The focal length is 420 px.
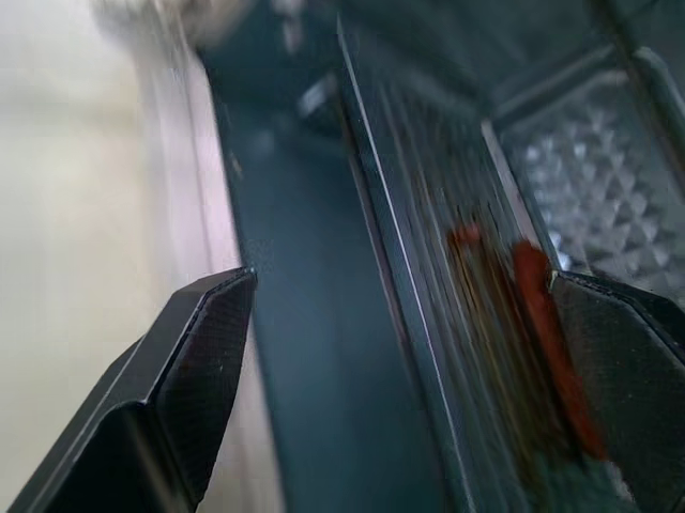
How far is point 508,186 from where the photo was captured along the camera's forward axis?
0.246 metres

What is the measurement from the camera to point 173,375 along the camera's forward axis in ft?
0.206

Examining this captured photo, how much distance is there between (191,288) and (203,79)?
0.437 ft

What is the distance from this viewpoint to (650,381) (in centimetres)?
6.9

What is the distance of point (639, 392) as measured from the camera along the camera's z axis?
0.072 metres

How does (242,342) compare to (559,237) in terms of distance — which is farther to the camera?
(559,237)

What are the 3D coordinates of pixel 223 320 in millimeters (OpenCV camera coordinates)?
(-22, 12, 80)

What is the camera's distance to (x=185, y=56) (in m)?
0.176

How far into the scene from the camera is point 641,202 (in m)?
0.208

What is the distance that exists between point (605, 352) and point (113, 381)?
0.087 meters

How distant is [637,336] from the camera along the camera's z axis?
71 mm

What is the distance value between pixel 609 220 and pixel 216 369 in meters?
0.221

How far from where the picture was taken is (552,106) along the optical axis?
0.239 metres

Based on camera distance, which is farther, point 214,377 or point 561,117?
point 561,117

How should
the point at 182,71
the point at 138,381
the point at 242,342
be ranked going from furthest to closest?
1. the point at 182,71
2. the point at 242,342
3. the point at 138,381

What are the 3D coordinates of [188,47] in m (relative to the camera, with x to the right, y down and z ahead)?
(-0.062, -0.087, 0.175)

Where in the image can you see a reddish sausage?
[546,322]

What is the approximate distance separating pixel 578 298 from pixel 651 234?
0.158 meters
